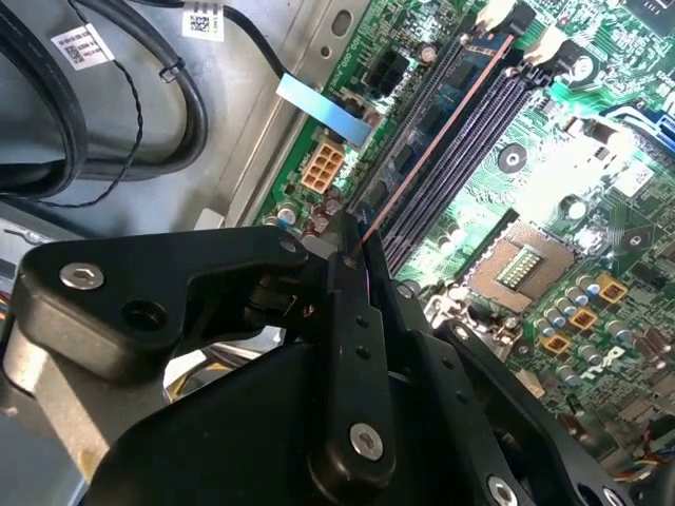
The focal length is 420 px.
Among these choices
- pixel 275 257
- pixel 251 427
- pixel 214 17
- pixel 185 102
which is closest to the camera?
pixel 251 427

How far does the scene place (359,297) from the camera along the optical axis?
0.107 meters

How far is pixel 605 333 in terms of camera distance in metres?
0.217

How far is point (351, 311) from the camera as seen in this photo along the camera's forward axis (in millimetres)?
94

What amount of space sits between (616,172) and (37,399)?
0.208 meters

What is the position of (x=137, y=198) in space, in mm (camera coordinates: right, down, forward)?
(-92, -25, 191)

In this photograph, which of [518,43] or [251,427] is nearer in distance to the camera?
[251,427]

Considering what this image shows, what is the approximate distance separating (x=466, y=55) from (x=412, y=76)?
0.020m

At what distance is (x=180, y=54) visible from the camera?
0.163m

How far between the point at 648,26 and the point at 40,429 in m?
0.214

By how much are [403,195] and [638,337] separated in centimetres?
15.6

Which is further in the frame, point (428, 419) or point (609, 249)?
point (609, 249)

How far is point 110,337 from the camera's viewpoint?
62 mm

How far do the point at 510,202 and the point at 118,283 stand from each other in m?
0.160

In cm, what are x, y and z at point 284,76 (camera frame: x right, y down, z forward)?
(-1.8, -6.1, 14.3)

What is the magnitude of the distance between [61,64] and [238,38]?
0.237 ft

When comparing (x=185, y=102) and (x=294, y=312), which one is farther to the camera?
(x=185, y=102)

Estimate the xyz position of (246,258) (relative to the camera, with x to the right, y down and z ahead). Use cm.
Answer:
(-2.1, 0.1, 9.6)

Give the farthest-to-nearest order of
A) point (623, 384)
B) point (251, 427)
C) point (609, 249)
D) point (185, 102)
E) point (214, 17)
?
point (623, 384), point (609, 249), point (185, 102), point (214, 17), point (251, 427)

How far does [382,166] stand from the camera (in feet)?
0.541

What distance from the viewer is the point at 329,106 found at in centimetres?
14.3

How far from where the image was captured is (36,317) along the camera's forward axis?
2.49 inches

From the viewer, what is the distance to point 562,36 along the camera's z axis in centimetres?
13.5
